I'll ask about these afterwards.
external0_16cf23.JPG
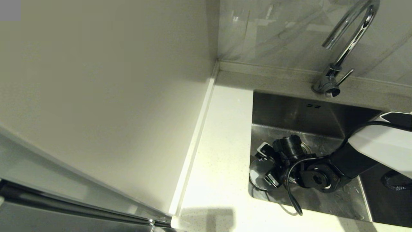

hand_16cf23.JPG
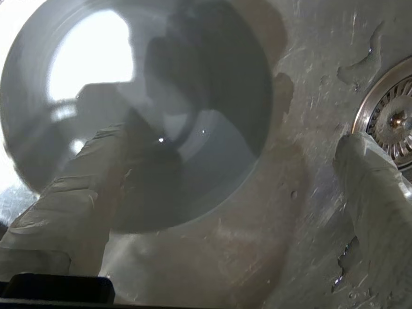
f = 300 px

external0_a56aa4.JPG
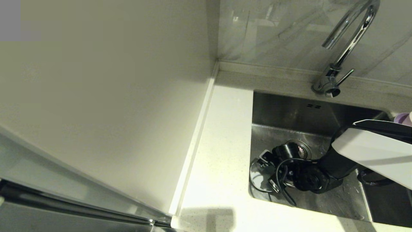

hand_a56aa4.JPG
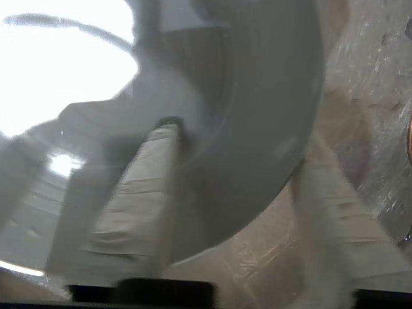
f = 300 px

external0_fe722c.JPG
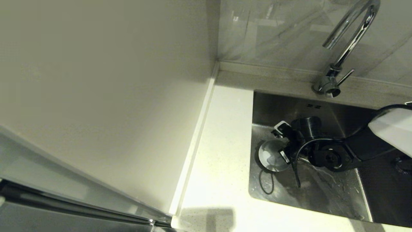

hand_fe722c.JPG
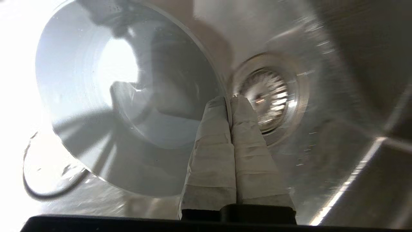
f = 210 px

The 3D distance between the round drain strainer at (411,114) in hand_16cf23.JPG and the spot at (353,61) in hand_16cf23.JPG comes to 8.8 centimetres.
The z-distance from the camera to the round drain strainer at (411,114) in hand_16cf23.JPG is 24.9 centimetres.
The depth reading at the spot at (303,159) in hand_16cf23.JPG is 22.4 centimetres.
